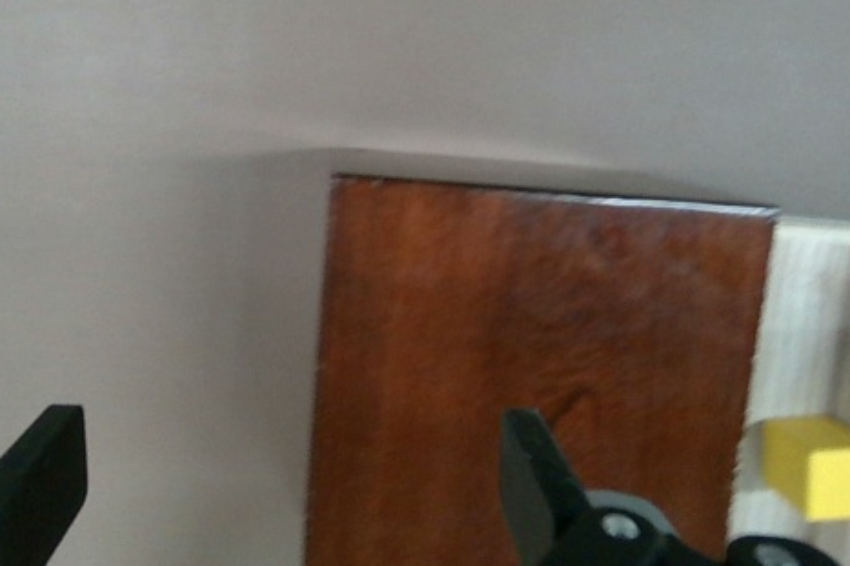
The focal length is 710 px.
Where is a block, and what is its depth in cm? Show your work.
Position in the image: (818, 461)
Opposite edges: (823, 417), (823, 519)
Size in pixels = 519 − 417 = 102 px
True size ≈ 6.9 cm
Depth = focal length × true size / size in pixels = 710 × 6.9 / 102 = 48.0 cm
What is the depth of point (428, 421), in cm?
41.6
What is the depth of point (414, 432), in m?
0.42
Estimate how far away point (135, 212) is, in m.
0.62
